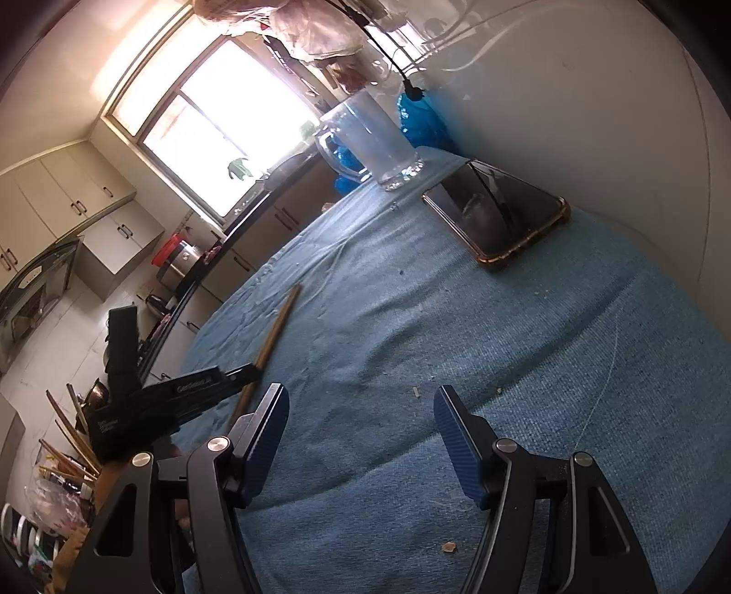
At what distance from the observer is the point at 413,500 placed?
0.107 m

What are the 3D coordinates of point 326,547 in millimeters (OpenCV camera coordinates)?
(-18, 124, 112)

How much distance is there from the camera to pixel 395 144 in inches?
13.54

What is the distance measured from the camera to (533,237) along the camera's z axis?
15.0 centimetres

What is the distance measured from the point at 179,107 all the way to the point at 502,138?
2.307m

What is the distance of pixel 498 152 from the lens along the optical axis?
0.398 meters

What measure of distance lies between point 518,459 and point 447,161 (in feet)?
1.203

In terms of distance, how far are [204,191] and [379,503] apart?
2.370 metres

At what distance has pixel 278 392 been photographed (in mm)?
110

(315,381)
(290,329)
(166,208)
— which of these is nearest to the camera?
(315,381)

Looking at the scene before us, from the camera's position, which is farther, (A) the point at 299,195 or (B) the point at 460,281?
(A) the point at 299,195

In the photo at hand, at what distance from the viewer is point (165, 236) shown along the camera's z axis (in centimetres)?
185.6

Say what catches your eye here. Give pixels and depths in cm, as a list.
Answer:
- rice cooker [176, 265]: 146.2 cm

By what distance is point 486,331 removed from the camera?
0.469 ft

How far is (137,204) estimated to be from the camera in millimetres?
1624

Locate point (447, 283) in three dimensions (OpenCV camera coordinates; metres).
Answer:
(0.061, -0.023, 0.188)

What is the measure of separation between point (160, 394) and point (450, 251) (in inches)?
9.50

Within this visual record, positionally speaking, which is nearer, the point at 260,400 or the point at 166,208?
the point at 260,400
